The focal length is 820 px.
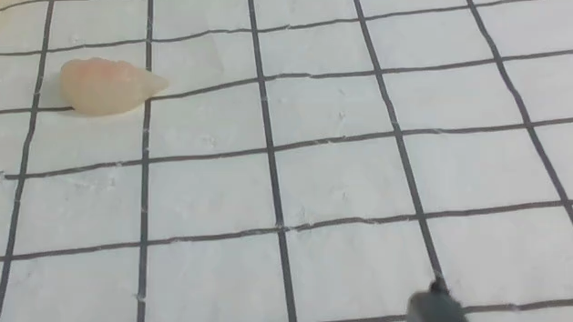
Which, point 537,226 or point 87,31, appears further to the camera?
point 87,31

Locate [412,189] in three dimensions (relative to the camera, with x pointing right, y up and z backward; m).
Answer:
(0.044, -0.010, -0.297)

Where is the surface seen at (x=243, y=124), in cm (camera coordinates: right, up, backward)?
(-1.7, 1.5, -32.7)

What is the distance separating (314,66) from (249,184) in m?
0.072

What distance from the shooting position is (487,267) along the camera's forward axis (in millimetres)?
271

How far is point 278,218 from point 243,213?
13 millimetres

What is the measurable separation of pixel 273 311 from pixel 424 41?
15.1 centimetres

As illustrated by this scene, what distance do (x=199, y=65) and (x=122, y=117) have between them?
0.145 ft

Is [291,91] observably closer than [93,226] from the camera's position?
No

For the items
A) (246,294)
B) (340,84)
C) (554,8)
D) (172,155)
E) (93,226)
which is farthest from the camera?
(554,8)

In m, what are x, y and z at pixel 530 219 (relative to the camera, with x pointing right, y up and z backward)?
(0.080, -0.019, -0.285)

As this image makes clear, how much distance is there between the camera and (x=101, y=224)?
0.960 feet

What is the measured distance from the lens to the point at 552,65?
0.342 metres

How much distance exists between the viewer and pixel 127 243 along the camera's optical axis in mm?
286

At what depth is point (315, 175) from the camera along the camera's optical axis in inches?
11.98

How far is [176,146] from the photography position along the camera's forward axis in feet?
1.046

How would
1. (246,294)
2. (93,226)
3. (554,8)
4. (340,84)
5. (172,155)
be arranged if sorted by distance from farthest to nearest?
(554,8) > (340,84) > (172,155) > (93,226) > (246,294)

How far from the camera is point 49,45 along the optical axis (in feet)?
1.227

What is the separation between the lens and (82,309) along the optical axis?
0.266 metres

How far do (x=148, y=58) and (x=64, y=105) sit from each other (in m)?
0.044

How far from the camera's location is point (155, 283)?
0.272 meters

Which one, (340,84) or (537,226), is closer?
(537,226)

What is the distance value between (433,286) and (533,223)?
0.043 meters
